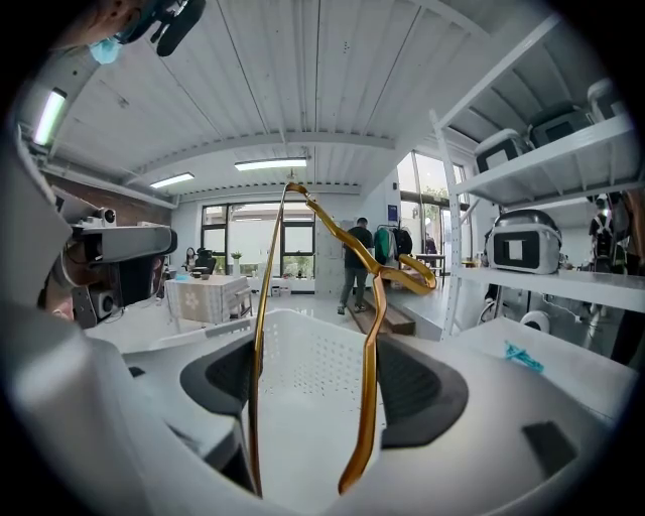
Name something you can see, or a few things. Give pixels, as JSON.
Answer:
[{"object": "gold hanger", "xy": [370, 374]}]

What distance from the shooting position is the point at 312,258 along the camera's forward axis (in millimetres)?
3995

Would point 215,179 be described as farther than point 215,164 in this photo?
Yes

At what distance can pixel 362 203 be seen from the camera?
3.610 m

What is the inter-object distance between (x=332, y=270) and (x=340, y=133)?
8.625ft

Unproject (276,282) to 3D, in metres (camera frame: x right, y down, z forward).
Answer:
(-1.121, 0.601, 3.711)

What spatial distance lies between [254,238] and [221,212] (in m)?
1.356

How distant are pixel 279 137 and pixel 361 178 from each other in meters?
2.114

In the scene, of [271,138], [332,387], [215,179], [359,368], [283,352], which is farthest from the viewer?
[215,179]

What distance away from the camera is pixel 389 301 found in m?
2.440

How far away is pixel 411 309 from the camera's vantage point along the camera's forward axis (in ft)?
6.241

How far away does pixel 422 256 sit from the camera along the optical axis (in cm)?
304.8

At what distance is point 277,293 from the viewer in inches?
145.70

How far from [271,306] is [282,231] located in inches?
78.52

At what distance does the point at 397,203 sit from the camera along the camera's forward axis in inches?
141.34

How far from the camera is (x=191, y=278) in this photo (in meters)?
1.470

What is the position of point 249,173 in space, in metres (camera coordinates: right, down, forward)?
(-1.587, -1.878, 2.929)

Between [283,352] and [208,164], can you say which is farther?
[208,164]
